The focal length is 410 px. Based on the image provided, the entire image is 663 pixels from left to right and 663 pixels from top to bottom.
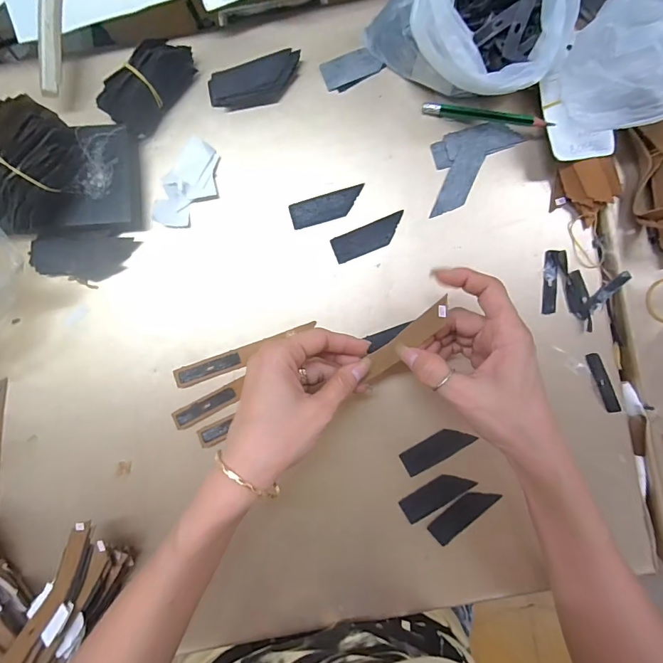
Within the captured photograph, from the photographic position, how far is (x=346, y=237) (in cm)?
34.7

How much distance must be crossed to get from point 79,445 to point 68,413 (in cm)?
2.9

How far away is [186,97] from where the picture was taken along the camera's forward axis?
0.342 metres

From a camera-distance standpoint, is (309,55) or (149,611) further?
(309,55)

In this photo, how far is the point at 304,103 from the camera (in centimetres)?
34.5

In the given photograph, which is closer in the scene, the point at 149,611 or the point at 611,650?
the point at 149,611

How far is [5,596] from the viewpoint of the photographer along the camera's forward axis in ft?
1.074

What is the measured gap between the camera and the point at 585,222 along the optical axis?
1.132ft

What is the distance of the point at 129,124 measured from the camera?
1.074 ft

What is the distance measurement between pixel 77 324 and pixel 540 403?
14.53 inches

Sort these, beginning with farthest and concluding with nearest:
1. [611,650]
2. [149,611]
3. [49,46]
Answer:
[49,46]
[611,650]
[149,611]

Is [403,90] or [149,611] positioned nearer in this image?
[149,611]

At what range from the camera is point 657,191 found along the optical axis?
0.324m

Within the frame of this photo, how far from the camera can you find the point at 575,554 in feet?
0.897

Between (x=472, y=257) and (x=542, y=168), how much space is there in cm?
9.5

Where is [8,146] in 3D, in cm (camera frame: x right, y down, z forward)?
(-23.0, -13.2, 28.8)

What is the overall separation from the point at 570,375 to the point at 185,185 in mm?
364

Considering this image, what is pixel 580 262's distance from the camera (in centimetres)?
34.7

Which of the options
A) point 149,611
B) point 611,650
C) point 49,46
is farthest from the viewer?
point 49,46

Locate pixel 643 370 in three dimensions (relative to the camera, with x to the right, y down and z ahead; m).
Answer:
(0.268, 0.033, 0.348)

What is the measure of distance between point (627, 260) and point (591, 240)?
1.34 inches

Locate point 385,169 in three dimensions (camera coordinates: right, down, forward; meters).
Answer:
(0.046, -0.138, 0.346)

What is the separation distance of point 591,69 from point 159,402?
1.374 ft
